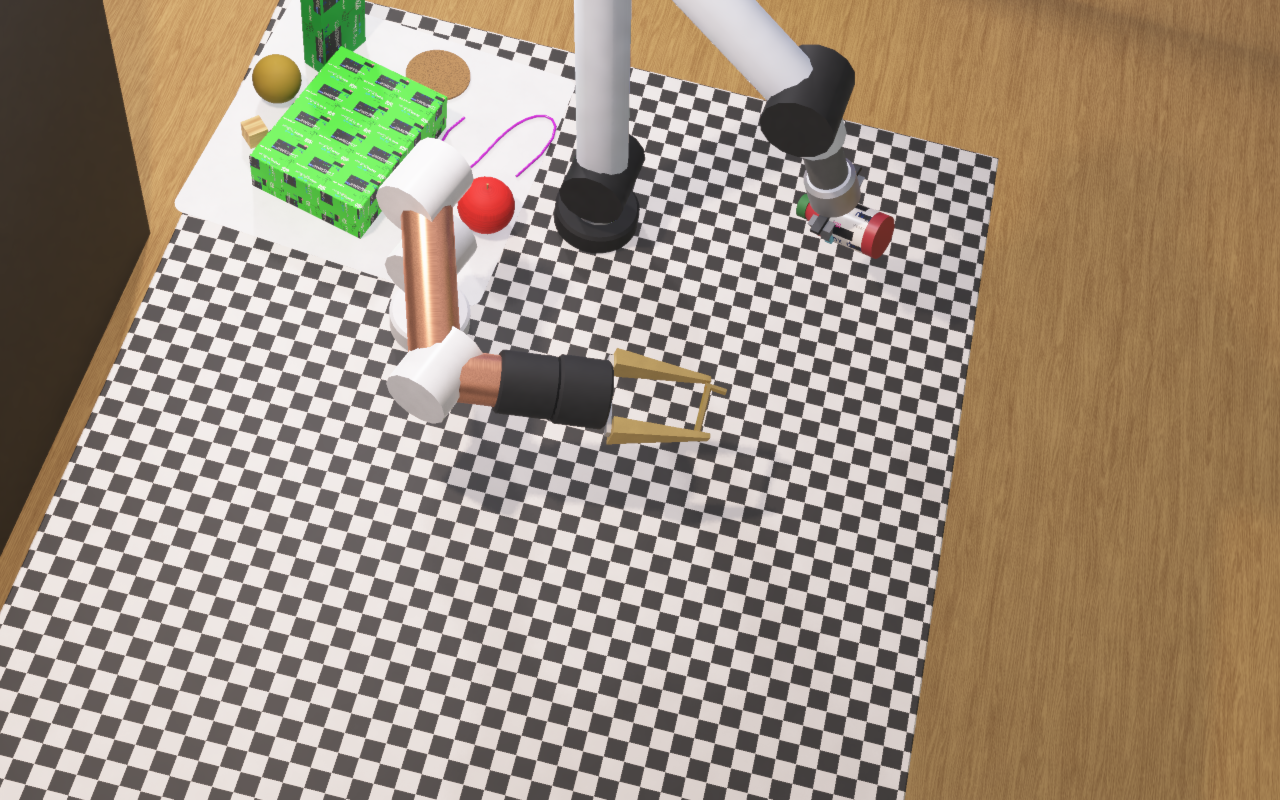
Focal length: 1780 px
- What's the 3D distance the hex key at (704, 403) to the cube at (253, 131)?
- roughly 0.75m
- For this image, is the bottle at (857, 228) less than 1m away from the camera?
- no
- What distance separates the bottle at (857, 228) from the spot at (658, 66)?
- roughly 1.45m
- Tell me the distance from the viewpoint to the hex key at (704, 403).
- roughly 2.08m
